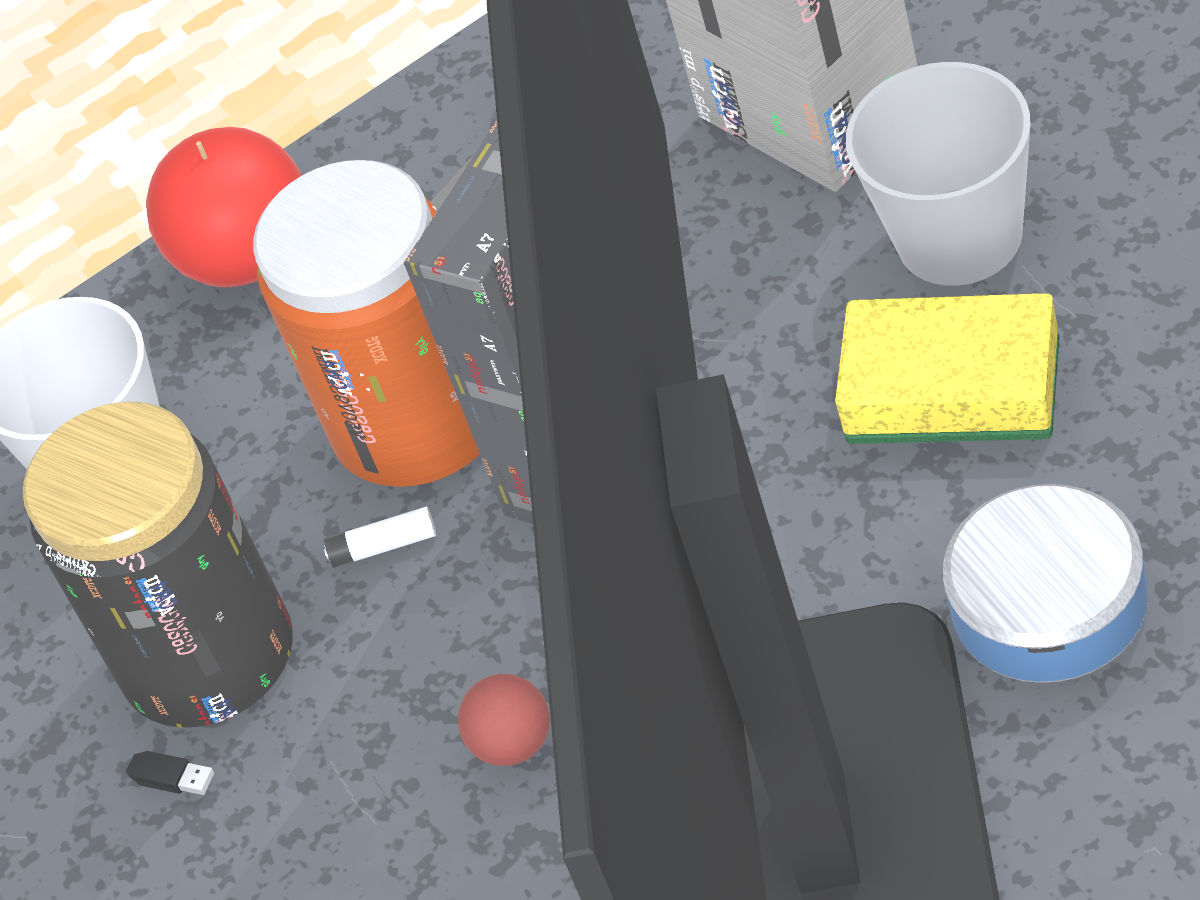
To grasp the sponge located at [948, 369], what opening width is needed (m)?
0.07

Tell me if the cup located at [944, 153] would slide into a 0.06 meters opening without touching the sides. Answer yes or no.
no

The length of the sponge located at [948, 369] is what (m)?
0.10

